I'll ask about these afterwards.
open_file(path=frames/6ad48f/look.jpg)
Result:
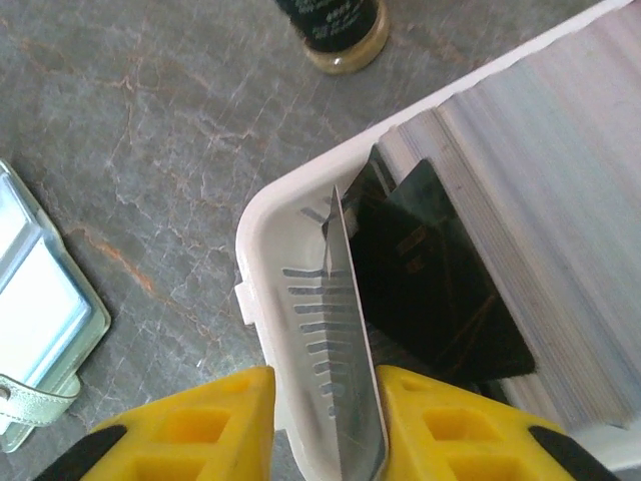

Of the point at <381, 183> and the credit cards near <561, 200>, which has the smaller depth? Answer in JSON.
{"estimate": "credit cards near <561, 200>"}
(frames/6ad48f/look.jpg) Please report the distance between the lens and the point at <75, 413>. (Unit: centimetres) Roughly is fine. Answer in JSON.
{"estimate_cm": 21}
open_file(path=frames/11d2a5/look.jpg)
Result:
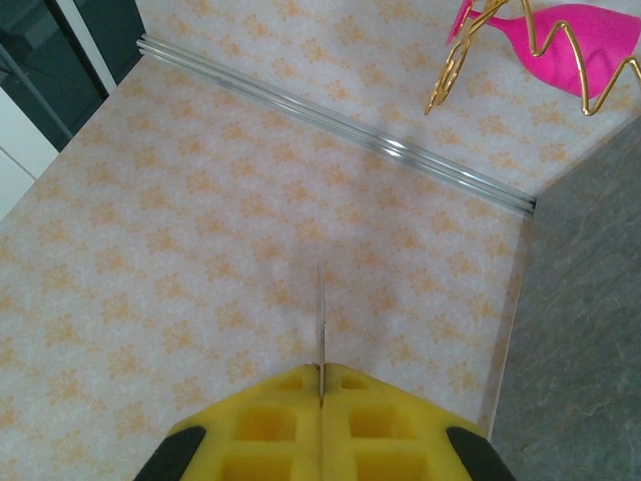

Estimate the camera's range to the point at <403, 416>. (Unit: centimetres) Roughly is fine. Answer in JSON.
{"estimate_cm": 7}
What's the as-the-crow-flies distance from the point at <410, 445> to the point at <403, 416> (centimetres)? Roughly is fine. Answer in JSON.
{"estimate_cm": 1}
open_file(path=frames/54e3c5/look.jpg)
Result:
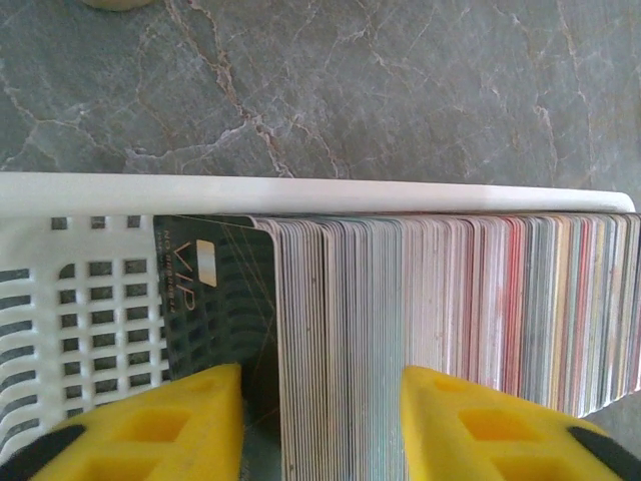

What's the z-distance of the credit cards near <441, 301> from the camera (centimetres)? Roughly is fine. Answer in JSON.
{"estimate_cm": 11}
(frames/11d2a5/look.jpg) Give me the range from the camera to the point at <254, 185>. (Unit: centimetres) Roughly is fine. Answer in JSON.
{"estimate_cm": 81}
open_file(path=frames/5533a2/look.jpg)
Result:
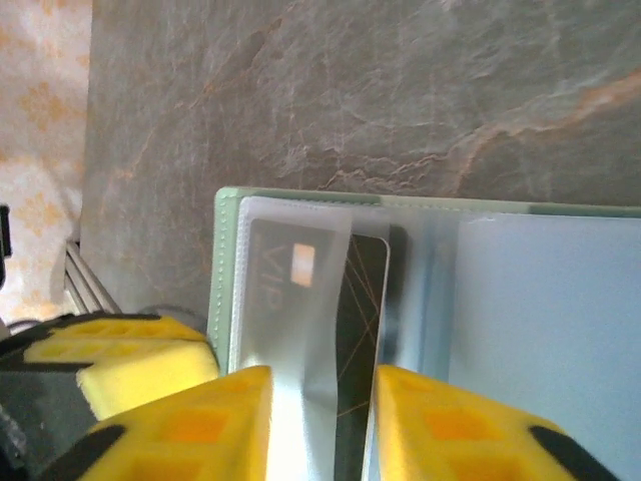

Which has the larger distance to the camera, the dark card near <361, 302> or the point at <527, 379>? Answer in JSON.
{"estimate": "dark card near <361, 302>"}
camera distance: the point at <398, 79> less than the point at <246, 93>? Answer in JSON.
{"estimate": true}
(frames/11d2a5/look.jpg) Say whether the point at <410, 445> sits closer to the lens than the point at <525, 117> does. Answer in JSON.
{"estimate": true}
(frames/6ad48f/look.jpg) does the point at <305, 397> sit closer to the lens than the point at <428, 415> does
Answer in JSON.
{"estimate": false}
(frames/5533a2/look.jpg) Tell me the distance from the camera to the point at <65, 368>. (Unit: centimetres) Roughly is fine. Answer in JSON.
{"estimate_cm": 12}
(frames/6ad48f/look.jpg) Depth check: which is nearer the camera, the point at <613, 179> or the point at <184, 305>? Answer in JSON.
{"estimate": "point at <613, 179>"}
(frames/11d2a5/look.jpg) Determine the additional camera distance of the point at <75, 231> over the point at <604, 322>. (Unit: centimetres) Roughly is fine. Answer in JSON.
{"estimate_cm": 27}
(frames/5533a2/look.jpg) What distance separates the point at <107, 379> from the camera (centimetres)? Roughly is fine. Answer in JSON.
{"estimate_cm": 12}
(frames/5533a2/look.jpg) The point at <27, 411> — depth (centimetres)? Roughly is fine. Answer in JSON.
{"estimate_cm": 12}
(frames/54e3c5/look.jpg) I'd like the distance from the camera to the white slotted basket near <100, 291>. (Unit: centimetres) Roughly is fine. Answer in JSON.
{"estimate_cm": 12}
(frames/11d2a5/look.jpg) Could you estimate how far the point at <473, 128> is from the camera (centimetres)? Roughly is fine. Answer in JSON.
{"estimate_cm": 75}
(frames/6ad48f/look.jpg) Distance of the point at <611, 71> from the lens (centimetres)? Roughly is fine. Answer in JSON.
{"estimate_cm": 9}
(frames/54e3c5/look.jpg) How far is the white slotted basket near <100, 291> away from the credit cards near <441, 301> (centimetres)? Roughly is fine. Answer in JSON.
{"estimate_cm": 10}
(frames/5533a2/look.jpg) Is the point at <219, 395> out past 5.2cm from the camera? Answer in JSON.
{"estimate": true}
